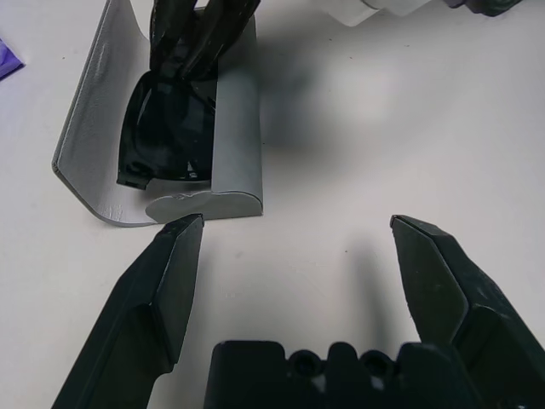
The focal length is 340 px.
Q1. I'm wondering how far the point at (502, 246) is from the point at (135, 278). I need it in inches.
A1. about 6.1 inches

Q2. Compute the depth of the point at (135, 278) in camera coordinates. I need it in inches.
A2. about 3.2 inches

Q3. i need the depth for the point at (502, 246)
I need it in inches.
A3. about 6.0 inches

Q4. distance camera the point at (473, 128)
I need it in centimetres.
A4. about 18.5 centimetres

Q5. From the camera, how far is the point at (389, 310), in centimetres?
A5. about 14.3 centimetres

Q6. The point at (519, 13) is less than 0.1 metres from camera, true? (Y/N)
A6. N

